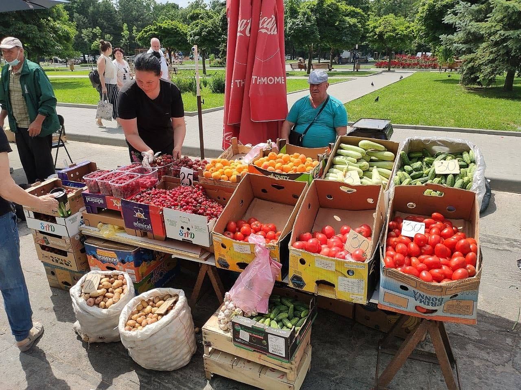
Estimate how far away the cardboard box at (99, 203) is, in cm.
331.4
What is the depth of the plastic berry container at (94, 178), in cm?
333.8
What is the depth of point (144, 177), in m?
3.523
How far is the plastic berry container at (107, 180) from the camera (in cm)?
328.5
